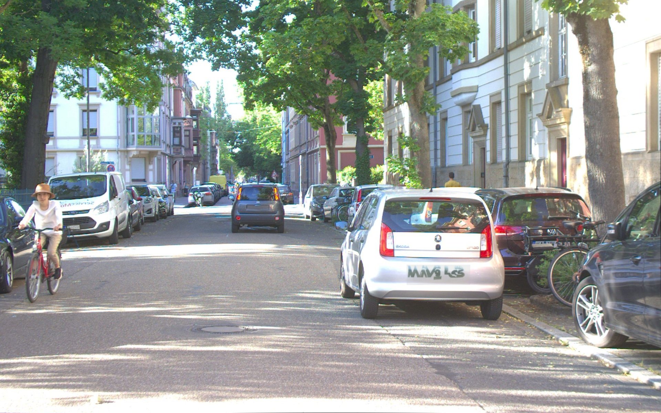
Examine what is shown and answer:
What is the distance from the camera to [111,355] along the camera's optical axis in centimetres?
1054

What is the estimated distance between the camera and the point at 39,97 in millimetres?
57128

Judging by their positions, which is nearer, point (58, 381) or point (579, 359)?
point (58, 381)

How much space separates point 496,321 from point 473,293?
609 mm

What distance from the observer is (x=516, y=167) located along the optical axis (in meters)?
31.6

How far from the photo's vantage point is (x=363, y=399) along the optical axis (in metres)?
8.52

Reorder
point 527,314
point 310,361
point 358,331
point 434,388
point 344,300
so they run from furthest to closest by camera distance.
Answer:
point 344,300 > point 527,314 > point 358,331 > point 310,361 > point 434,388

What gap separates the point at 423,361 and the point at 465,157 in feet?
98.1

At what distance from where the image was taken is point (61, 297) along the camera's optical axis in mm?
16096

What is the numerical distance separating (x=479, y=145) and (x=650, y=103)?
55.7 feet

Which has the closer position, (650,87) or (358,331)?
(358,331)

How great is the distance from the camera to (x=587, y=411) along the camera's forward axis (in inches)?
323

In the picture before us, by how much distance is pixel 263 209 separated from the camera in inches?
1380

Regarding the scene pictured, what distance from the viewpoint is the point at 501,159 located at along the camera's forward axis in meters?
34.1

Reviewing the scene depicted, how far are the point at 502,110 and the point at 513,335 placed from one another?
73.0 ft

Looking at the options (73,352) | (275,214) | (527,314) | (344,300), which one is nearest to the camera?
(73,352)

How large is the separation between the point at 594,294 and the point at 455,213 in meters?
2.77

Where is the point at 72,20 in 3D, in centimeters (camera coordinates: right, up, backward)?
(-880, 623, -4056)

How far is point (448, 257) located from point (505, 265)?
654 mm

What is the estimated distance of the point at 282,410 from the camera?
8.03 meters

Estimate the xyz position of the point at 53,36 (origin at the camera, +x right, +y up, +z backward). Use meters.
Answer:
(-8.18, 4.89, -35.10)

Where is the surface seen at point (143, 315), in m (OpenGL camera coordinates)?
(-2.14, -1.31, -13.66)

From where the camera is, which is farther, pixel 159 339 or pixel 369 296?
pixel 369 296
